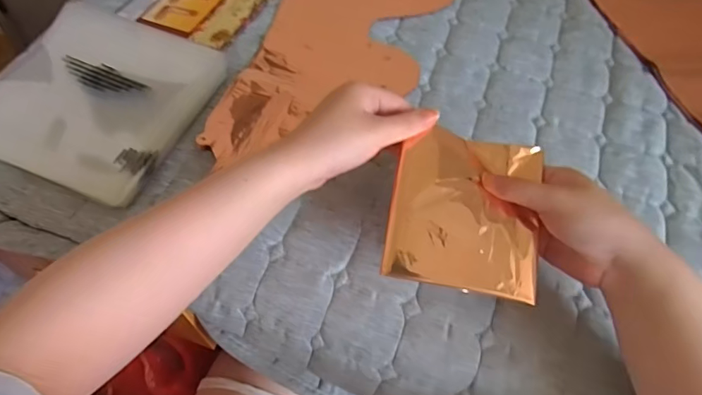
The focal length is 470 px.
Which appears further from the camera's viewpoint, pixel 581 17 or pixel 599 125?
pixel 581 17

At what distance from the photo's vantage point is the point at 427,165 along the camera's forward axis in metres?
0.403

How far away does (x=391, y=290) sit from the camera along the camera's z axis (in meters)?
0.416

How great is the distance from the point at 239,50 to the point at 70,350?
39.5 cm

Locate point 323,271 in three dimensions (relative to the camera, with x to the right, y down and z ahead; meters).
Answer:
(-0.025, 0.067, 0.425)

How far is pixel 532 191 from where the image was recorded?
0.375 m

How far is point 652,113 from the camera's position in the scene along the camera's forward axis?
0.531m

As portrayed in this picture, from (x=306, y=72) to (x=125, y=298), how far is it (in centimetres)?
34.3

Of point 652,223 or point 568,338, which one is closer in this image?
point 568,338

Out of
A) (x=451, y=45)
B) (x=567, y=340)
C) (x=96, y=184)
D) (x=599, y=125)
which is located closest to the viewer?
(x=567, y=340)

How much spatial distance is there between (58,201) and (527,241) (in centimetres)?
43.7

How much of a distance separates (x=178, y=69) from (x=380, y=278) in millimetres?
331

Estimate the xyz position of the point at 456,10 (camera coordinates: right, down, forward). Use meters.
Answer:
(0.138, -0.246, 0.624)

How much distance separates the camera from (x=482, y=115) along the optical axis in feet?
1.739

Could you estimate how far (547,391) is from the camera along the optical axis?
38.1 cm

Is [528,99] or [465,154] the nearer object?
[465,154]

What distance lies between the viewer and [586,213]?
13.86 inches

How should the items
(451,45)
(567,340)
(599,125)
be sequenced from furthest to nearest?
(451,45) → (599,125) → (567,340)

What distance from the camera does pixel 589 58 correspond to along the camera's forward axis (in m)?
0.577

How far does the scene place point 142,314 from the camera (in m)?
0.333

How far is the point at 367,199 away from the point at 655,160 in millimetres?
299

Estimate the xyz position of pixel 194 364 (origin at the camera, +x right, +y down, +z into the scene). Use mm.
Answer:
(-206, 219, 614)

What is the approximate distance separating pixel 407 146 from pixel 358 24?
10.73 inches
